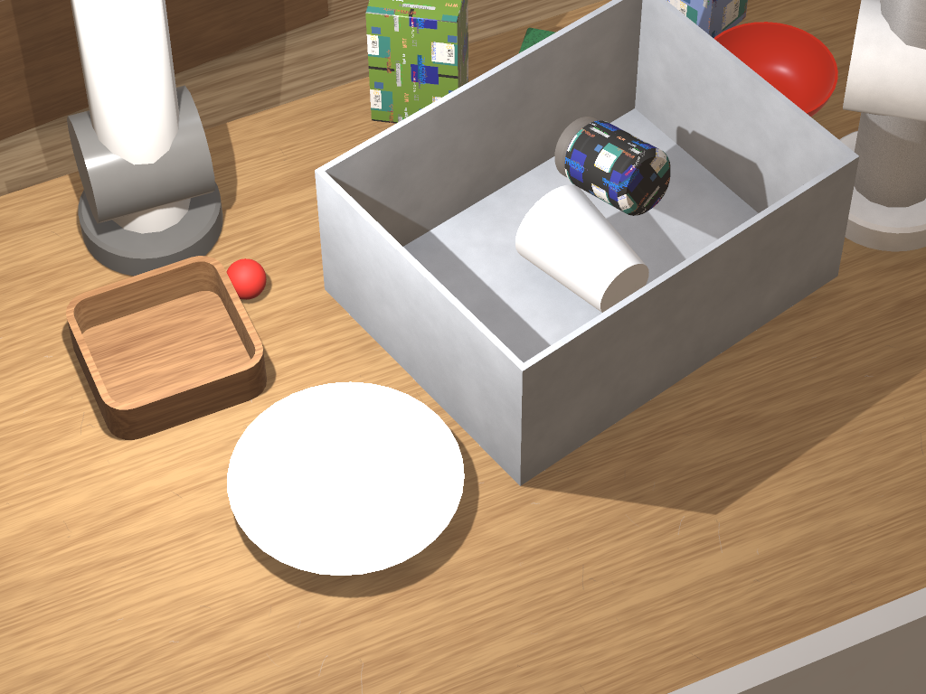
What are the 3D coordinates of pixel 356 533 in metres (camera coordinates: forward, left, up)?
(2.110, 0.095, -0.167)

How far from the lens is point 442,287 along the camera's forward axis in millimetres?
2072

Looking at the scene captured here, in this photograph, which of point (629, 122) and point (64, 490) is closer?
point (64, 490)

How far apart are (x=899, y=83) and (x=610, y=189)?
0.28 meters

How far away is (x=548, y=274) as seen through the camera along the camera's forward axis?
2.26m

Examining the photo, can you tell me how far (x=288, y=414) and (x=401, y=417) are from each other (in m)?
0.10

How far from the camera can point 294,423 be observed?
7.141 feet

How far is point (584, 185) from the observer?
2.24 m

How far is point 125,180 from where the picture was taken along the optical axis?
7.266 ft

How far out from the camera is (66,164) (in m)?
3.33

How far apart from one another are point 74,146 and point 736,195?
2.150 ft

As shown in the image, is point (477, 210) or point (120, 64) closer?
point (120, 64)

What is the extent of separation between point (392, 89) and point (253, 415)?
39.8cm

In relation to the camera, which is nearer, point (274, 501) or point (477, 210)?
point (274, 501)

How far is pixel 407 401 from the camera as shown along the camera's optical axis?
7.154 ft

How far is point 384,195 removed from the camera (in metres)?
2.25

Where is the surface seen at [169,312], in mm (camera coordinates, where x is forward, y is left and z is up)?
(2273, 283, 34)
